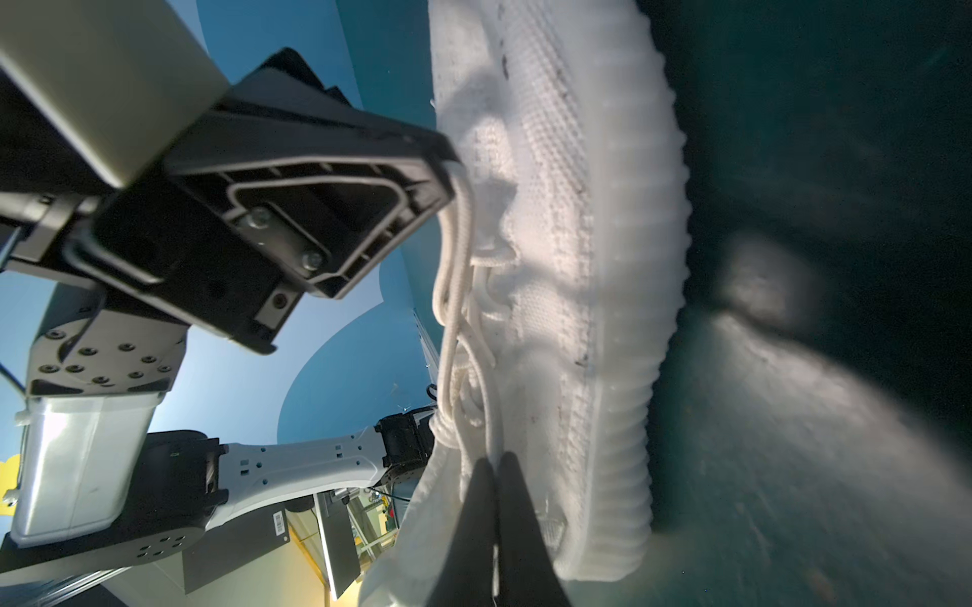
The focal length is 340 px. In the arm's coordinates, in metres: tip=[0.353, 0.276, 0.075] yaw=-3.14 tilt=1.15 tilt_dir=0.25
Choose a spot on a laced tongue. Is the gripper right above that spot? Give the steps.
Laced tongue: pixel (457, 276)
Going straight down, the gripper lands at: (589, 419)
Error right in the image ~ -0.040 m
Error up in the image ~ 0.033 m
Image right, in the arm's axes = (cos(yaw), sin(yaw)) = (cos(-3.14), sin(-3.14)) = (-1.000, -0.002)
Image up, in the arm's axes = (-sin(yaw), cos(yaw)) = (0.002, -1.000)
Move = error right * image right + error up * image up = -0.040 * (-1.000, -0.002) + 0.033 * (0.002, -1.000) = (0.040, -0.033) m
Goal = tip + move = (0.353, 0.276) + (0.040, -0.033) = (0.393, 0.243) m
Length of the move = sqrt(0.040**2 + (-0.033)**2) = 0.052 m
Lined up (within 0.02 m)? 0.052 >= 0.02, so no
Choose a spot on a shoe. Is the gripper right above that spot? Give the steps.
Shoe: pixel (558, 300)
Going straight down, the gripper lands at: (589, 419)
Error right in the image ~ -0.021 m
Error up in the image ~ 0.031 m
Image right, in the arm's axes = (cos(yaw), sin(yaw)) = (cos(-3.14), sin(-3.14)) = (-1.000, -0.002)
Image up, in the arm's axes = (-sin(yaw), cos(yaw)) = (0.002, -1.000)
Move = error right * image right + error up * image up = -0.021 * (-1.000, -0.002) + 0.031 * (0.002, -1.000) = (0.021, -0.031) m
Goal = tip + move = (0.353, 0.276) + (0.021, -0.031) = (0.374, 0.245) m
Length of the move = sqrt(0.021**2 + (-0.031)**2) = 0.037 m
Lined up (within 0.02 m)? 0.037 >= 0.02, so no
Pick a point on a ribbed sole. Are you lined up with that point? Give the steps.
Ribbed sole: pixel (639, 173)
Going straight down, the gripper lands at: (589, 419)
Error right in the image ~ -0.016 m, ignoring height (the point only appears right of the landing spot because of the viewpoint)
Error up in the image ~ 0.067 m
Image right, in the arm's axes = (cos(yaw), sin(yaw)) = (cos(-3.14), sin(-3.14)) = (-1.000, -0.002)
Image up, in the arm's axes = (-sin(yaw), cos(yaw)) = (0.002, -1.000)
Move = error right * image right + error up * image up = -0.016 * (-1.000, -0.002) + 0.067 * (0.002, -1.000) = (0.016, -0.067) m
Goal = tip + move = (0.353, 0.276) + (0.016, -0.067) = (0.369, 0.209) m
Length of the move = sqrt(0.016**2 + (-0.067)**2) = 0.069 m
Lined up (within 0.02 m)? 0.069 >= 0.02, so no
